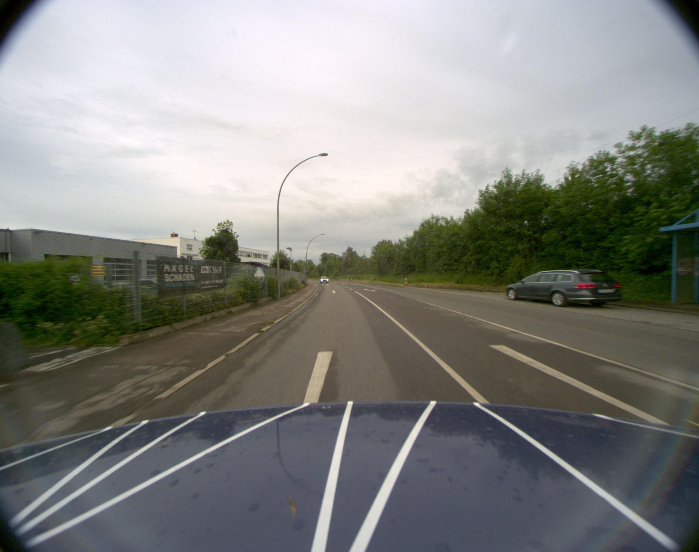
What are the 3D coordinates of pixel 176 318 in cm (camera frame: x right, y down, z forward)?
(-490, 113, 690)

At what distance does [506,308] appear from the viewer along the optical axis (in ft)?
36.1

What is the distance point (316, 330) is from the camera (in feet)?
26.0

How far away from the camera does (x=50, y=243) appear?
23903 mm

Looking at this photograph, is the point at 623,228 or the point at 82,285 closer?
the point at 82,285

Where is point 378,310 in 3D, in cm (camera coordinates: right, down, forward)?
(133, 150, 1173)

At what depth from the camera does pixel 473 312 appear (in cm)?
1014

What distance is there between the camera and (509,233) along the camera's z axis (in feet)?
60.0

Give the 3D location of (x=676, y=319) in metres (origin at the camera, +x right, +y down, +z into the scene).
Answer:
(10.16, 1.28, 7.65)

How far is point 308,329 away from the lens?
8.09 metres

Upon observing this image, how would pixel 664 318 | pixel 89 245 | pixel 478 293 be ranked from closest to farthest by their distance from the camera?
1. pixel 664 318
2. pixel 478 293
3. pixel 89 245

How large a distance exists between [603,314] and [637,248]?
405 centimetres

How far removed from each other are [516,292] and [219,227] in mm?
16964

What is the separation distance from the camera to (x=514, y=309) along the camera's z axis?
413 inches

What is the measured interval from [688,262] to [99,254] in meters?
45.1

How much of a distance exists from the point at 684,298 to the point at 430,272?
23.1 m

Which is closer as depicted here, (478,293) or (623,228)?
(623,228)

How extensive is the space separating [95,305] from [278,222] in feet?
40.5

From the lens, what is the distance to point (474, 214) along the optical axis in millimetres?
21632

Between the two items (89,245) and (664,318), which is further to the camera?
(89,245)

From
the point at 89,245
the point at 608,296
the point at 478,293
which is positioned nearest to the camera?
the point at 608,296

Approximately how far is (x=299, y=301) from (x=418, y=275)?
23.3m

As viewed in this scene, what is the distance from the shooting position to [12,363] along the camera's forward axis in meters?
3.94
